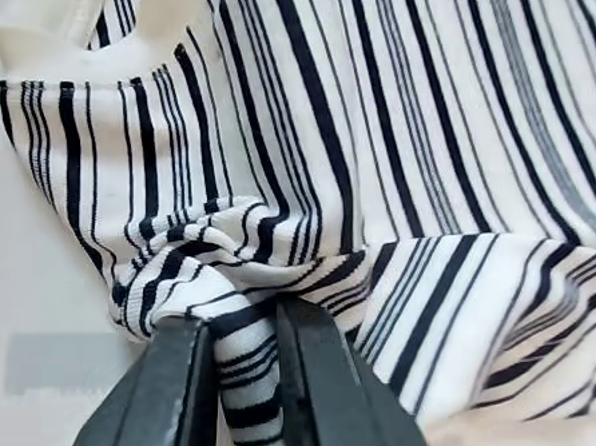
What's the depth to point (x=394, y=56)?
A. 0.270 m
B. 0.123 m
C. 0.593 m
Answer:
B. 0.123 m
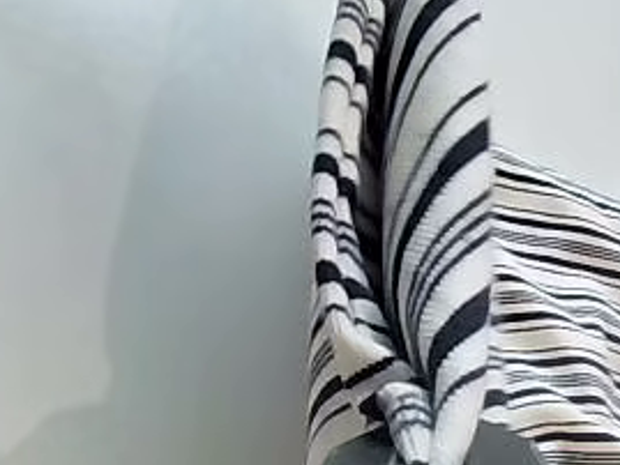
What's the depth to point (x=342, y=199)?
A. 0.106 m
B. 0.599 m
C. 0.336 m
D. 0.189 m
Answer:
A. 0.106 m
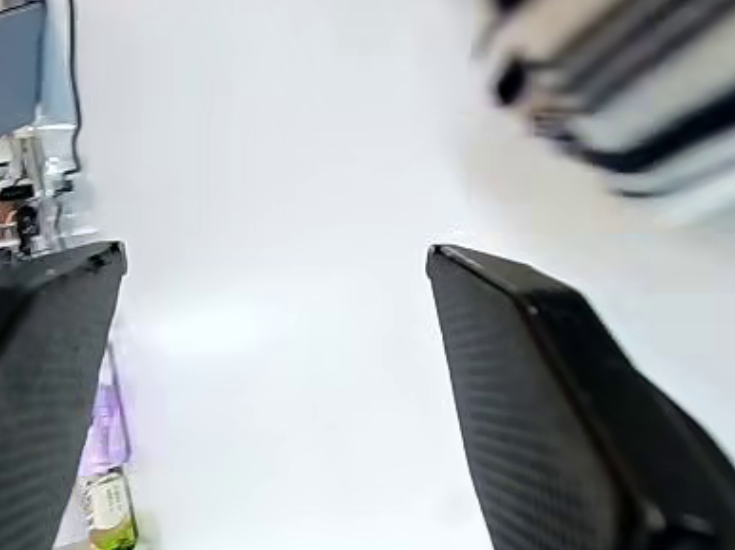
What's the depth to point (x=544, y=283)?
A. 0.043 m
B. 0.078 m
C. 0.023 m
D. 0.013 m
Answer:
B. 0.078 m
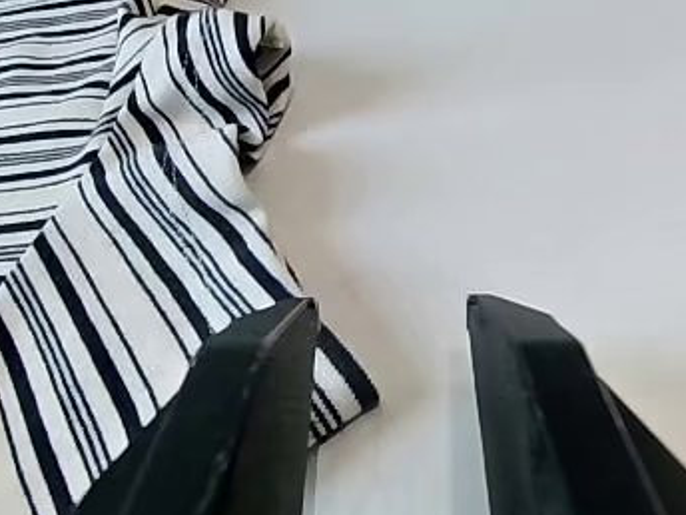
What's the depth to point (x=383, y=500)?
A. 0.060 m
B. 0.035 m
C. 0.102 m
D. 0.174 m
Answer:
C. 0.102 m
